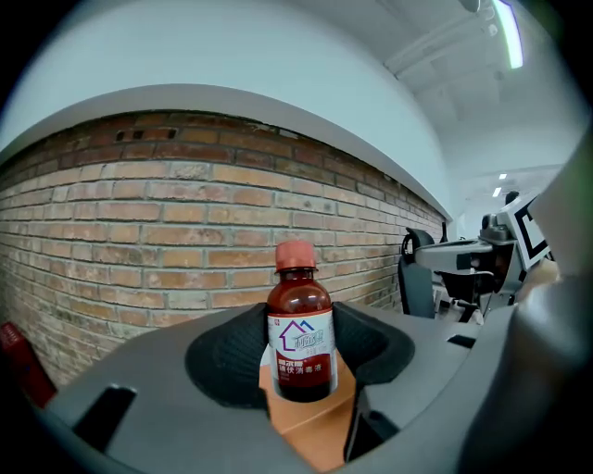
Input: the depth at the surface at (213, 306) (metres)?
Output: 0.321 metres, roughly.
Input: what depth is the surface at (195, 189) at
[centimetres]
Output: Estimated at 30.5 centimetres.
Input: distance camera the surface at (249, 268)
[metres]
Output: The depth is 0.369 metres.
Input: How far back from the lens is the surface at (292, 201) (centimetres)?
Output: 42.8 centimetres.
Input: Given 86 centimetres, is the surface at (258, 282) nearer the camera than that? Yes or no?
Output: Yes
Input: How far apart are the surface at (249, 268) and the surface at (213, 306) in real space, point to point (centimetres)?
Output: They're about 14.6 centimetres apart.
